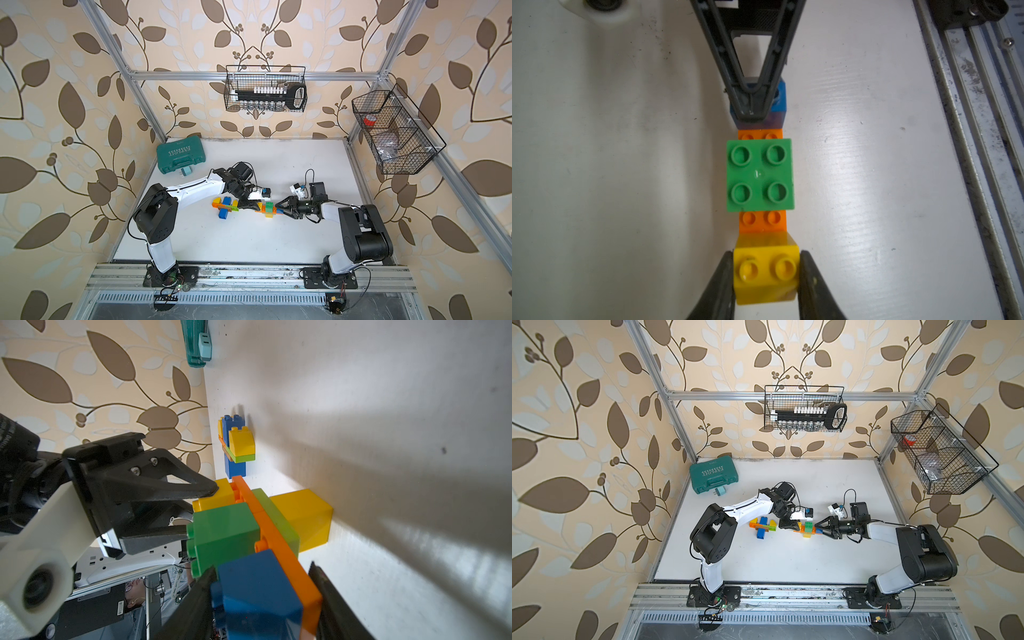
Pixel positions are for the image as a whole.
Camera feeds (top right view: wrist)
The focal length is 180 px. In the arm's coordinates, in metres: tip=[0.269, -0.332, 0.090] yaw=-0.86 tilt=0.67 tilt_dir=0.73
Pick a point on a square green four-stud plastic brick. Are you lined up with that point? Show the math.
Square green four-stud plastic brick: pixel (760, 174)
Going straight down, the gripper lands at: (767, 260)
Error right in the picture: about -0.003 m
Error up in the picture: about 0.041 m
Picture right, in the arm's axes = (cos(yaw), sin(yaw)) = (cos(-0.86), sin(-0.86)) = (0.652, -0.758)
Picture up, in the arm's axes = (-sin(yaw), cos(yaw)) = (0.758, 0.652)
Move = error right * picture right + error up * picture up = -0.003 * (0.652, -0.758) + 0.041 * (0.758, 0.652) = (0.029, 0.029) m
Goal = tip + move = (0.269, -0.332) + (0.029, 0.029) = (0.298, -0.303) m
Length of the move = sqrt(0.029^2 + 0.029^2) = 0.041 m
Lined up (within 0.02 m)? 0.041 >= 0.02, so no
